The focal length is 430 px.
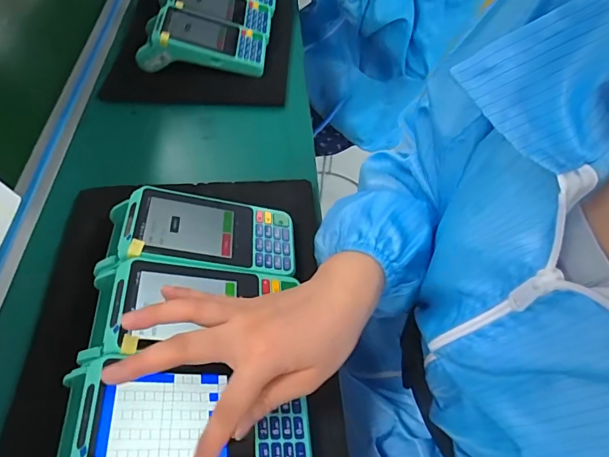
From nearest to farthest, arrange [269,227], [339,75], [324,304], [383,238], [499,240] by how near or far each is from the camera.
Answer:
[499,240] → [324,304] → [383,238] → [269,227] → [339,75]

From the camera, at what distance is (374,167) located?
17.36 inches

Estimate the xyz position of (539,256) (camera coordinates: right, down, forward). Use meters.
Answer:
(0.115, 0.014, 0.224)

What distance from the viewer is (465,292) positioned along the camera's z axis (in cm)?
27.4

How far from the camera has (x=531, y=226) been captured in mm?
237

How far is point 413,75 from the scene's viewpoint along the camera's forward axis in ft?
2.490

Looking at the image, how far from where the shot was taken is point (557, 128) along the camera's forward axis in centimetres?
21.2

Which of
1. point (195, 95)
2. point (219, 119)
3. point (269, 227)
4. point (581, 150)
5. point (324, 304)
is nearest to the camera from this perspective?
point (581, 150)

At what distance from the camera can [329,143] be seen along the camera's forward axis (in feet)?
3.164

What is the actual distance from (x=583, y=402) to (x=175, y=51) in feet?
1.789

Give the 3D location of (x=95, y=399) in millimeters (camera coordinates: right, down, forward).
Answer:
(-130, 106, 262)

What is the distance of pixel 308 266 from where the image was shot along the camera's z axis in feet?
1.280

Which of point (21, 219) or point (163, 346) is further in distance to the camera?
point (21, 219)

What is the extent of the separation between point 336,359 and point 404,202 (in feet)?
0.451

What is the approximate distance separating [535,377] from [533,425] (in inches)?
0.93

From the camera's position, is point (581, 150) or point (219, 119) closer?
point (581, 150)

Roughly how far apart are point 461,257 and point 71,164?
1.395ft

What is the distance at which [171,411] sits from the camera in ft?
0.908

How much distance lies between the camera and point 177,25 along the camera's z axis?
55.4 centimetres

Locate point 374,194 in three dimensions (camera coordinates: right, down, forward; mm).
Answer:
(58, -28, 366)

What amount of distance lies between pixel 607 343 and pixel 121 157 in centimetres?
48.2

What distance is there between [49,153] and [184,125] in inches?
6.43

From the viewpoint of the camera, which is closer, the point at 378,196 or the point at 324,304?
the point at 324,304
